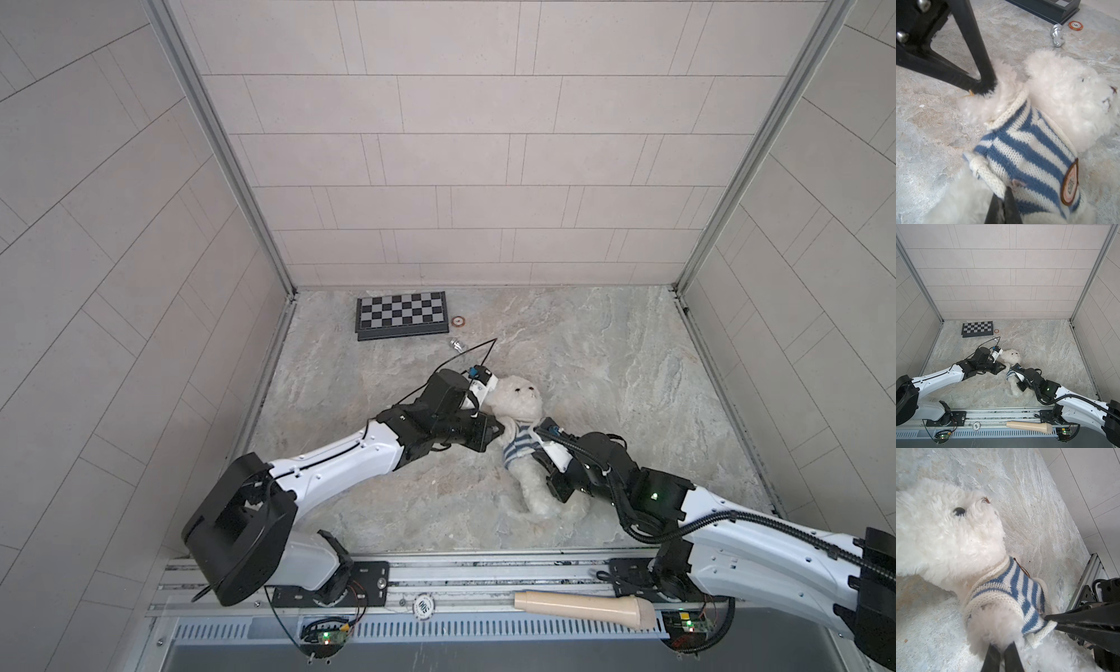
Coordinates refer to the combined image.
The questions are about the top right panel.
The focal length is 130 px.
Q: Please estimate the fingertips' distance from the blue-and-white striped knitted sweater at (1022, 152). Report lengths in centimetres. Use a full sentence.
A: Measured at the fingertips, my distance to the blue-and-white striped knitted sweater at (1022, 152) is 3.3 cm.
